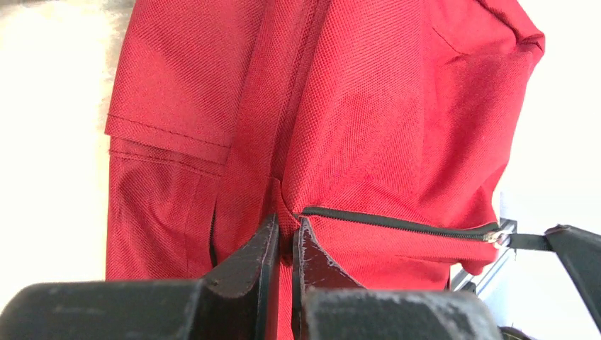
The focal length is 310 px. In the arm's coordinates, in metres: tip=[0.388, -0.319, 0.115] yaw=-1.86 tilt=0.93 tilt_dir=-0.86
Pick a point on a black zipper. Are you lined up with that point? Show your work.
Black zipper: pixel (397, 222)
Going straight down, the gripper lands at: (214, 192)
Offset right in the picture: about 0.061 m
Offset up in the picture: about -0.006 m
Picture right, in the arm's axes = (cos(yaw), sin(yaw)) = (cos(-1.86), sin(-1.86)) = (-0.285, -0.958)
Picture up, in the arm's axes = (-sin(yaw), cos(yaw)) = (0.958, -0.285)
Move = offset right * picture right + offset up * picture up = 0.061 * (-0.285, -0.958) + (-0.006) * (0.958, -0.285) = (-0.023, -0.057) m
Goal = tip + move = (0.388, -0.319) + (-0.023, -0.057) = (0.365, -0.376) m
Distance to move = sqrt((-0.023)^2 + (-0.057)^2) = 0.061 m
Lined up (within 0.02 m)? 0.061 >= 0.02, so no
